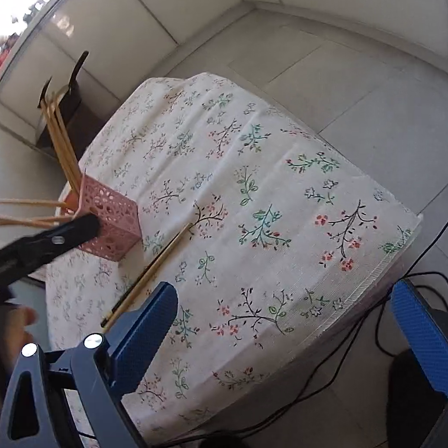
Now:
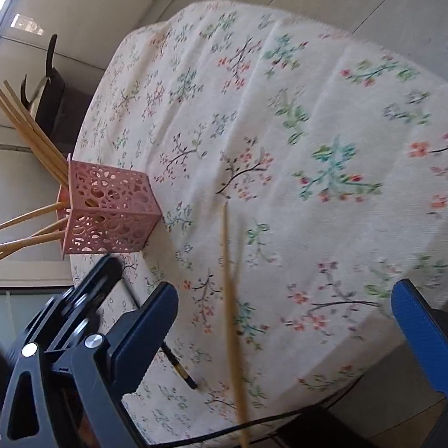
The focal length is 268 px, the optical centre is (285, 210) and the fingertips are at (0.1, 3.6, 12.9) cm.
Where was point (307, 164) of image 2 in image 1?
[248, 220]
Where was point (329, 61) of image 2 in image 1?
[280, 151]
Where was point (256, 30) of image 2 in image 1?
[241, 115]
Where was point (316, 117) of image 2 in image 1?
[261, 189]
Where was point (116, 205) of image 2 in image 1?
[110, 219]
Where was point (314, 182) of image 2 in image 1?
[249, 232]
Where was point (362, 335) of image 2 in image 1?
[261, 343]
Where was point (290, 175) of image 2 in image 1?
[236, 226]
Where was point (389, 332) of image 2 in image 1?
[282, 345]
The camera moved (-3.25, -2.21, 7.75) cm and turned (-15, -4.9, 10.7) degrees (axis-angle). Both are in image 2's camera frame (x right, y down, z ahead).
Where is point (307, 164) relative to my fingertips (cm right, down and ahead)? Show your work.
Match in image 1: (248, 220)
Lens distortion: small
With the camera's turn undone = (248, 220) rotated by (15, 4.9, -10.7) degrees = (266, 154)
Shift in x = 266 - 307 = -41 px
Pixels from centre = 266 - 285 = -19 px
Depth = (focal length * move right - pixels from centre * move ahead) / shift = (268 * (-3.25) - (-19) * 7.75) / (-41) = (-871 - (-147.25)) / (-41) = -723.75 / (-41) = 17.7 cm
Right of the camera = (x - centre x) * depth / focal length = (307 - 285) * 17.7 / 268 = 1.5 cm
Down from the camera = (y - centre y) * depth / focal length = (164 - 210) * 17.7 / 268 = -3.0 cm
Offset = (right, down, depth) - fingertips = (1.5, -3.0, 17.7) - (0.1, 3.6, 12.9) = (1.4, -6.6, 4.8) cm
If I closed now, would that point be between the fingertips? no
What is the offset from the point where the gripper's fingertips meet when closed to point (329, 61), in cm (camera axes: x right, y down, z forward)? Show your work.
Match in image 1: (280, 151)
Lens distortion: too large to triangulate
Estimated depth ~ 17.1 cm
Right of the camera ~ 3.2 cm
Down from the camera ~ -10.8 cm
Offset = (right, down, depth) - fingertips = (3.2, -10.8, 17.1) - (0.1, 3.6, 12.9) = (3.1, -14.4, 4.2) cm
If I closed now, would that point be between the fingertips? no
